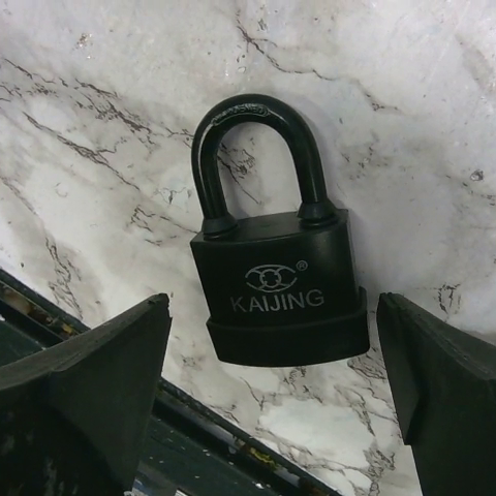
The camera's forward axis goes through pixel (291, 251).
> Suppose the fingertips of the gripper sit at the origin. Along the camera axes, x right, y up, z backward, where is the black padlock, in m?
(0.004, 0.003, 0.018)
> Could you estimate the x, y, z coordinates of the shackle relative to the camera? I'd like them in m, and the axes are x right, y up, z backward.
(-0.009, 0.041, -0.118)
